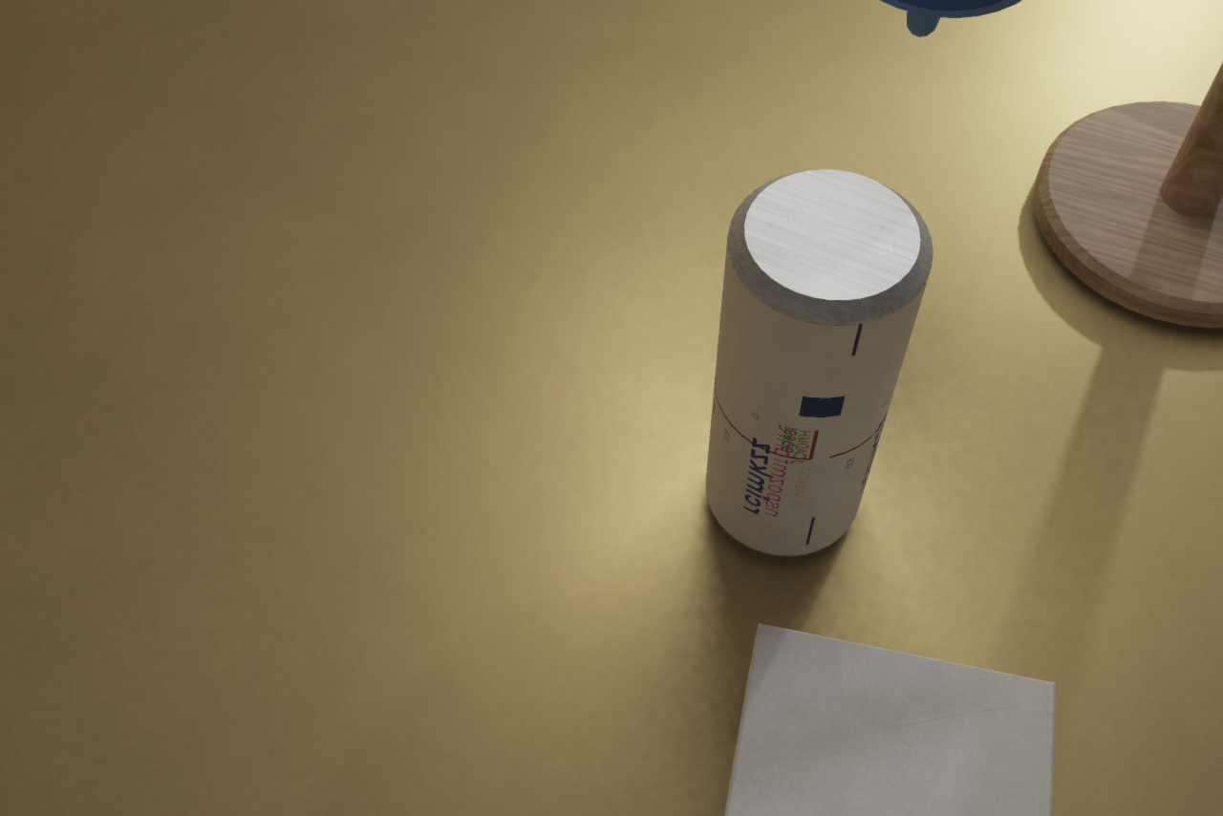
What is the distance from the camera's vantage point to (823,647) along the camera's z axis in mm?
345

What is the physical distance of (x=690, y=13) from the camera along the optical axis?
22.48 inches

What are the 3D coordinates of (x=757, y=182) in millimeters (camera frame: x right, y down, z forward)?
(61, -94, 510)

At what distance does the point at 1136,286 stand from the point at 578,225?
216 millimetres

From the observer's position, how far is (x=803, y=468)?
14.21 inches

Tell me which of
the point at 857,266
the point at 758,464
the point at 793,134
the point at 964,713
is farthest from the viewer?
the point at 793,134

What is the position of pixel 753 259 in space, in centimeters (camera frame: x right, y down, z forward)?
(3.6, -3.8, 31.0)

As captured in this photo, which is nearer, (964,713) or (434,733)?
(964,713)

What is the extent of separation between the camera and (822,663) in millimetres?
342

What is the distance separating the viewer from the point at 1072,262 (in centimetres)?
47.3

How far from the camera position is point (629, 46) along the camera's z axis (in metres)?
0.56

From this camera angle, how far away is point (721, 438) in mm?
376

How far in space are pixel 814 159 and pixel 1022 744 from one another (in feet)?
0.90

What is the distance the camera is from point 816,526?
0.39m

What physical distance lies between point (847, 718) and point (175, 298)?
0.30m

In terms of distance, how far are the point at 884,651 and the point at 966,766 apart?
3.7 cm

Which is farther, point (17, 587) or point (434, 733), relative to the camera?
point (17, 587)

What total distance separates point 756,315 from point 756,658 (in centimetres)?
9.8

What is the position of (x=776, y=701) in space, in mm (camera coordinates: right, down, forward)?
(45, 81, 336)

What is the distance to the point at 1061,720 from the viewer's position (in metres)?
0.38

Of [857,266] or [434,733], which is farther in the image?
[434,733]

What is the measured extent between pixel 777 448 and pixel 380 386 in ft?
0.55

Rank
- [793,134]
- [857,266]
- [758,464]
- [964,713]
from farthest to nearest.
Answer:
[793,134]
[758,464]
[964,713]
[857,266]
